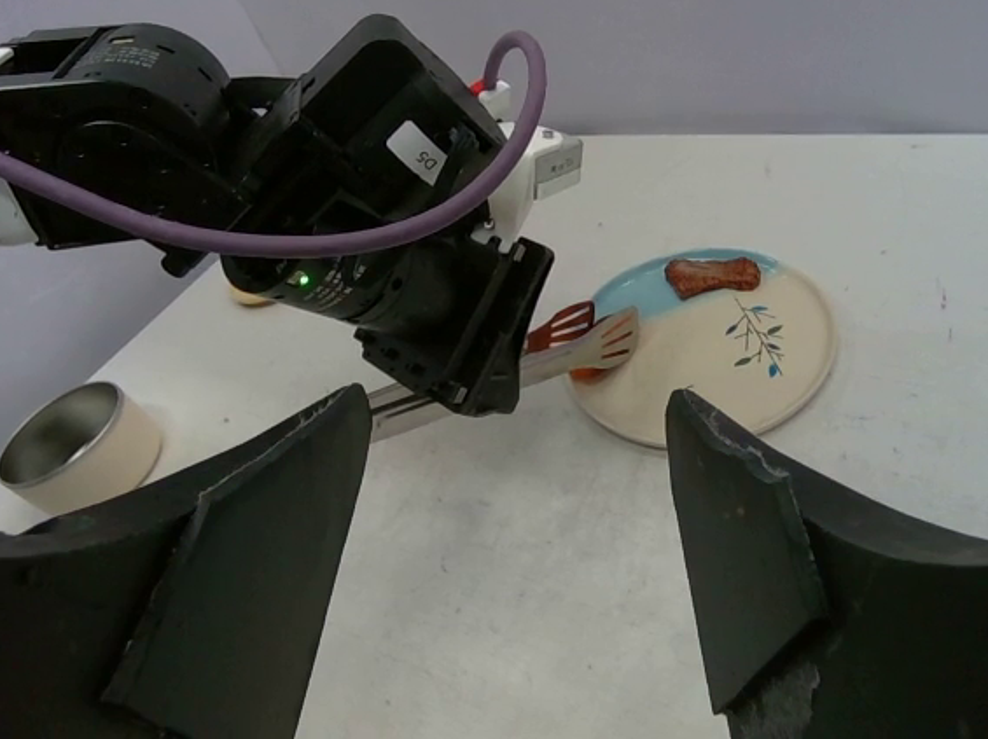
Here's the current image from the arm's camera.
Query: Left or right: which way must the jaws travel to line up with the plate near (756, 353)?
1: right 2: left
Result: 1: right
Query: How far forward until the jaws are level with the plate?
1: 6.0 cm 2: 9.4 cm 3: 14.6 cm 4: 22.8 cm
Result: 4: 22.8 cm
